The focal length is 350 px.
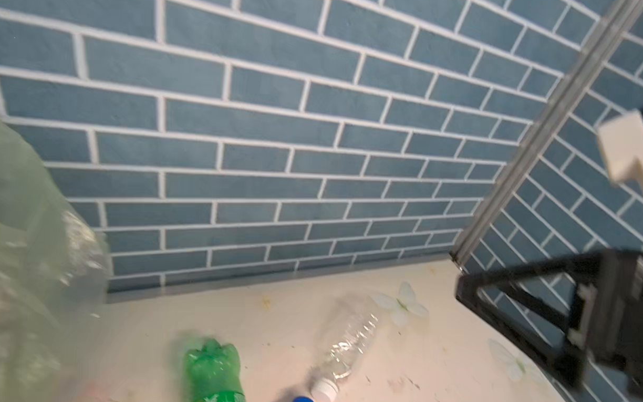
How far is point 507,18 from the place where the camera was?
517mm

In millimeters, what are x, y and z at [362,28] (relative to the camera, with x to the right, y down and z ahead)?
(49, -178, 443)

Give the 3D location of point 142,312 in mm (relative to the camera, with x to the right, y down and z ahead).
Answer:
(-237, 143, 476)

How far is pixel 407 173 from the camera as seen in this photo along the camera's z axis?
2.022ft

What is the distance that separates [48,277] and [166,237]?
34.0cm

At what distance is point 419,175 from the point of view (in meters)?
0.631

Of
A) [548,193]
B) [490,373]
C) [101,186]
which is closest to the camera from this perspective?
[101,186]

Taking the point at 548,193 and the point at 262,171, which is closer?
the point at 262,171

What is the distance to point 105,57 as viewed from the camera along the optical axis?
0.364 metres

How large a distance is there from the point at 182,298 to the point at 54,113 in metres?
0.253

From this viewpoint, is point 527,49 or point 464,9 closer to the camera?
point 464,9

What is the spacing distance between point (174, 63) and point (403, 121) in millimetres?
308

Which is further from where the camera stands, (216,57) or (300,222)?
(300,222)

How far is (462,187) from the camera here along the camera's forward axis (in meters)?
0.709

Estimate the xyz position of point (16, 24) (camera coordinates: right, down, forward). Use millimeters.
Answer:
(-238, -125, 330)

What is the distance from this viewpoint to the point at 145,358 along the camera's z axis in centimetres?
42.8

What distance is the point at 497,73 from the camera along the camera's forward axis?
569mm

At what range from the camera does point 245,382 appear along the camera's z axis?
43.3cm

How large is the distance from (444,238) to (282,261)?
39.8 centimetres

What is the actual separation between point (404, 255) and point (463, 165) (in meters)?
0.220

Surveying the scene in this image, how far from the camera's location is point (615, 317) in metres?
0.139

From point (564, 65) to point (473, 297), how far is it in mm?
604

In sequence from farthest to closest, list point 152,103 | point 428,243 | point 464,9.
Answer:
point 428,243 > point 464,9 > point 152,103
